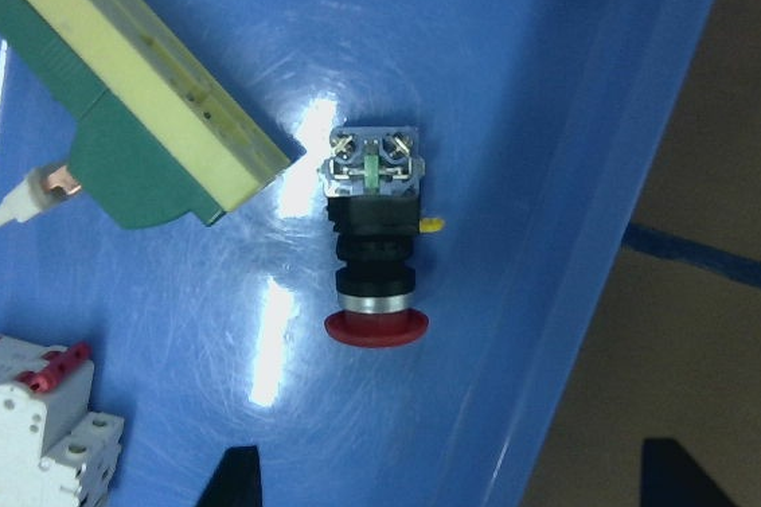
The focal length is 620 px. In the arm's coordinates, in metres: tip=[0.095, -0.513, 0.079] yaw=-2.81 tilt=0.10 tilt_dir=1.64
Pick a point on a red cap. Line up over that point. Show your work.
Red cap: at (356, 330)
Where the gripper would land: (435, 327)
Error right in the image ≈ -0.029 m
Error up in the image ≈ 0.011 m
Image right, in the arm's axes = (cos(yaw), sin(yaw)) = (cos(-2.81), sin(-2.81)) = (-0.946, -0.326)
Image up, in the arm's axes = (-sin(yaw), cos(yaw)) = (0.326, -0.946)
Move = error right × image right + error up × image up = -0.029 × (-0.946, -0.326) + 0.011 × (0.326, -0.946) = (0.031, -0.001) m
New position = tip + move = (0.095, -0.513) + (0.031, -0.001) = (0.126, -0.514) m
Length of the move = √(0.031² + (-0.001)²) = 0.031 m
Lined up to begin with (within 0.02 m)? 0.031 ≥ 0.02, so no
